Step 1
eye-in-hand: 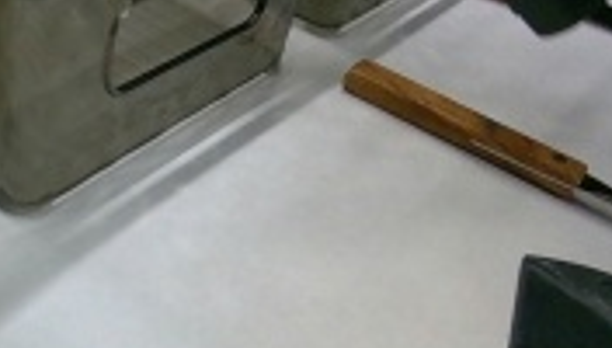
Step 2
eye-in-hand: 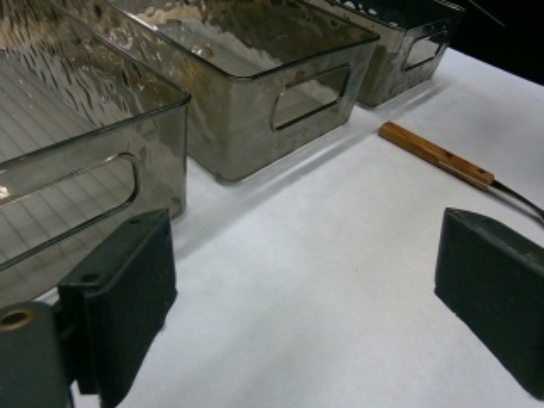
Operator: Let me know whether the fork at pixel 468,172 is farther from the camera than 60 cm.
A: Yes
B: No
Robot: B
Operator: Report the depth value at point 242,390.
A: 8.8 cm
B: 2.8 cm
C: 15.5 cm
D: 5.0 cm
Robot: C
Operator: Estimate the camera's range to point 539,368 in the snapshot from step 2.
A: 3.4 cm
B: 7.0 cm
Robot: B
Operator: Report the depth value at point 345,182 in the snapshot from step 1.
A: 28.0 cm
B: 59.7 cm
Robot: A
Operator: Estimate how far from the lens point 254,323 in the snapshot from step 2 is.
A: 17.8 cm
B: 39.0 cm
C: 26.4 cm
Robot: A
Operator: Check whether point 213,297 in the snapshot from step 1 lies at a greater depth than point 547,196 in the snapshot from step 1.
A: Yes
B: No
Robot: B
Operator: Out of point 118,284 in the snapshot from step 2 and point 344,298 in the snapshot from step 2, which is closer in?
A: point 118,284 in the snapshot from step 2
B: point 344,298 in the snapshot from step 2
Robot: A
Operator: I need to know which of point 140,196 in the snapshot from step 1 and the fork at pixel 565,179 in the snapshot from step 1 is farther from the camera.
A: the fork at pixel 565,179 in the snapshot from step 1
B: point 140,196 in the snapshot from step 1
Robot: A
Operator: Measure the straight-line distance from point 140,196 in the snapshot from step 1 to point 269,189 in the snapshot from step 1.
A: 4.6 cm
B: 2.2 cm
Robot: A
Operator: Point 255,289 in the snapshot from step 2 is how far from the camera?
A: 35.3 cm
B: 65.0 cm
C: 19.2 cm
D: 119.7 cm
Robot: C
